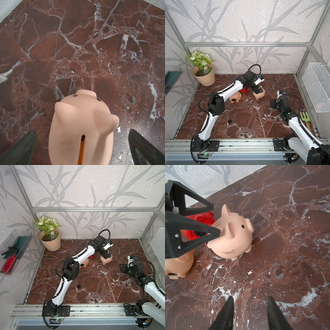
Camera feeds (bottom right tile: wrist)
what correction lines the end effector up with the red piggy bank at <205, 218>? horizontal and vertical
Measure in mm. -> Left: 149 mm, then up: 18 mm
Forward distance along the approach axis, fingertips to the red piggy bank at <205, 218>? Measure in mm. -> Roughly 263 mm
